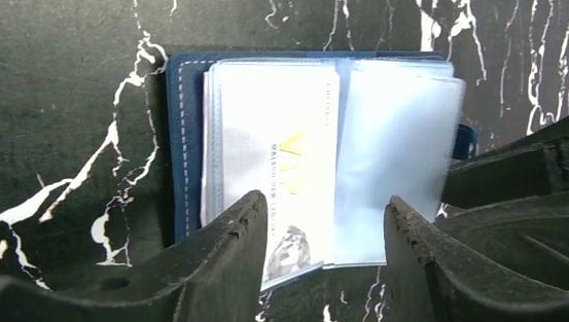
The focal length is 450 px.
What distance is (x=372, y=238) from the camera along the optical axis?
21.4cm

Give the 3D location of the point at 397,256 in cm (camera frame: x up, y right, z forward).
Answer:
(-2.4, 2.9, 11.1)

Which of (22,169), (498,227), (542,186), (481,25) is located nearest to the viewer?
(22,169)

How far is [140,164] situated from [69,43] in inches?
1.72

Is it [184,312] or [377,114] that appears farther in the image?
[377,114]

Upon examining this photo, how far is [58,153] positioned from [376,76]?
0.406ft

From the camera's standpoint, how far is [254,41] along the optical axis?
0.171m

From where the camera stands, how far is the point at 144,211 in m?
0.162

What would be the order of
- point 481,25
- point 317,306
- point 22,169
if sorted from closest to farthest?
point 22,169, point 317,306, point 481,25

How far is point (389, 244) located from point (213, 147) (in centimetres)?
6.9

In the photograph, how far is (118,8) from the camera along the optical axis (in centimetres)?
14.2

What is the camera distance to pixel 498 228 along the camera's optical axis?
165 mm

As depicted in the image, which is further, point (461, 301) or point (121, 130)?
point (121, 130)

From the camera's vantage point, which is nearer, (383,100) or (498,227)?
(498,227)

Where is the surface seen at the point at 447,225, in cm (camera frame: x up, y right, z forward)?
(-2.6, 6.6, 17.5)

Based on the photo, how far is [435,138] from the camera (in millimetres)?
202

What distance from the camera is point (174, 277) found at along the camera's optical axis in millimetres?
81

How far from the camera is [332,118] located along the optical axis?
186mm

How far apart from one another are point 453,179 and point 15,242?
0.173 metres

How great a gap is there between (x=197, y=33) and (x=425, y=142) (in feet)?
0.367

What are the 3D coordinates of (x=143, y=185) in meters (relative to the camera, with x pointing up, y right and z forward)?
(-0.008, -0.048, 0.160)

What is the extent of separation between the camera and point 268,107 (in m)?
0.166

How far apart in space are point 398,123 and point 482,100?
0.368 ft
